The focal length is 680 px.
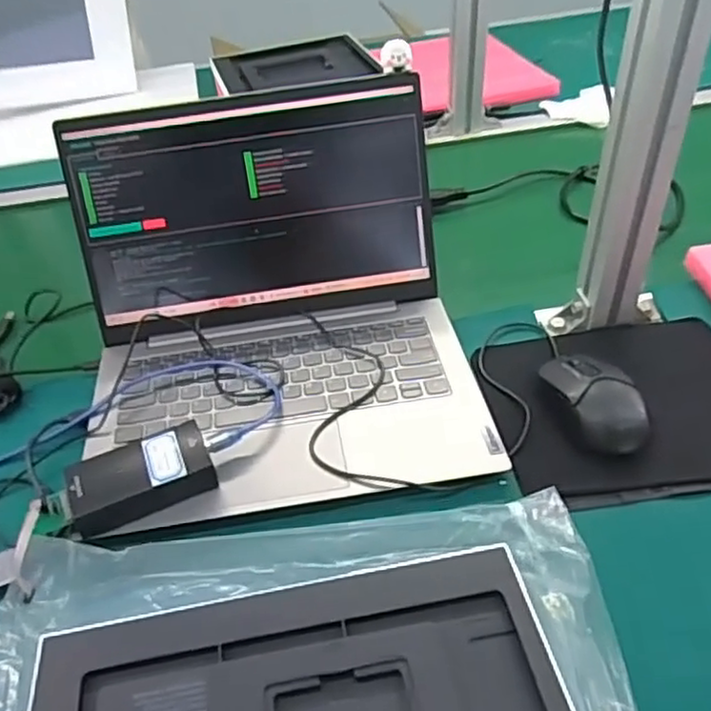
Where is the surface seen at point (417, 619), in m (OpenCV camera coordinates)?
(0.038, 0.160, 0.418)

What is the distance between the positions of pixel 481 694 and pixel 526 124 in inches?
31.20

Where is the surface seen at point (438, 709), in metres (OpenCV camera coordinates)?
(0.045, 0.193, 0.378)

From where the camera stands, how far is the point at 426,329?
24.44 inches

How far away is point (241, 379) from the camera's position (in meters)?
0.585

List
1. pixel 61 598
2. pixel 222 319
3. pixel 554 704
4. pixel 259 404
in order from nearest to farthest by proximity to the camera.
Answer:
pixel 554 704, pixel 61 598, pixel 259 404, pixel 222 319

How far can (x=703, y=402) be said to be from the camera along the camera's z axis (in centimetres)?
56.0

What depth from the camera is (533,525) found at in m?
0.451

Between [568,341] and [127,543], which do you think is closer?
[127,543]

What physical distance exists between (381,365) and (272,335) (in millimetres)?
108

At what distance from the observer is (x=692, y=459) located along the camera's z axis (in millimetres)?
517

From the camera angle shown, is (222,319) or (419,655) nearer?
(419,655)

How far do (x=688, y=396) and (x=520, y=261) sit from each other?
623mm

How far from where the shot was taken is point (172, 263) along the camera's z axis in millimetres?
620

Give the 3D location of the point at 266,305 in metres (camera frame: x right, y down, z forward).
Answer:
(-0.084, -0.047, 0.639)

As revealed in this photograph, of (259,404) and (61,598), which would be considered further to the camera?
(259,404)

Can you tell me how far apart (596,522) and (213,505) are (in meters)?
0.281

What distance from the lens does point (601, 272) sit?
585 millimetres

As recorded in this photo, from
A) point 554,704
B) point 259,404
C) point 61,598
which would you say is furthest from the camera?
point 259,404

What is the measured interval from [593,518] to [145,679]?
1.072 ft

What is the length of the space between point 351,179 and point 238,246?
119 millimetres

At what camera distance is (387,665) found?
0.397 meters

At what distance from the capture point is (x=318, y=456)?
51.8cm
